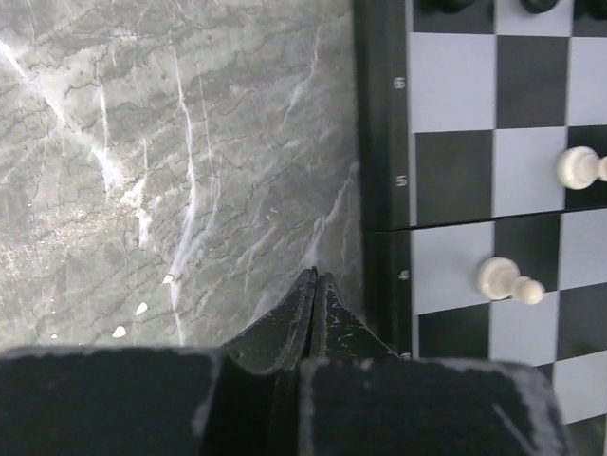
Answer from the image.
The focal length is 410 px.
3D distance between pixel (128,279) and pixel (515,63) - 0.151 m
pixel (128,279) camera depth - 0.141 m
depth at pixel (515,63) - 0.136 m
